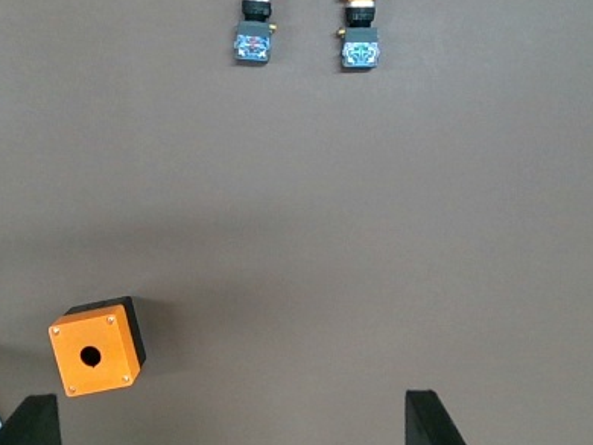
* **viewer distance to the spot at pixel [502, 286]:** 66 cm
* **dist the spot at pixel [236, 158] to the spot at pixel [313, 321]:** 20 cm
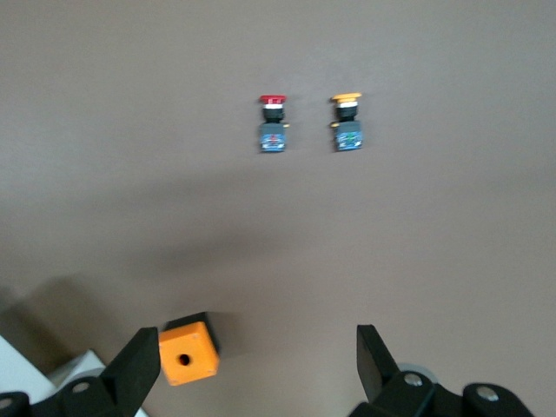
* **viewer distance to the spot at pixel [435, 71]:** 48 cm
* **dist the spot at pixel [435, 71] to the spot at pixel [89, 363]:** 70 cm
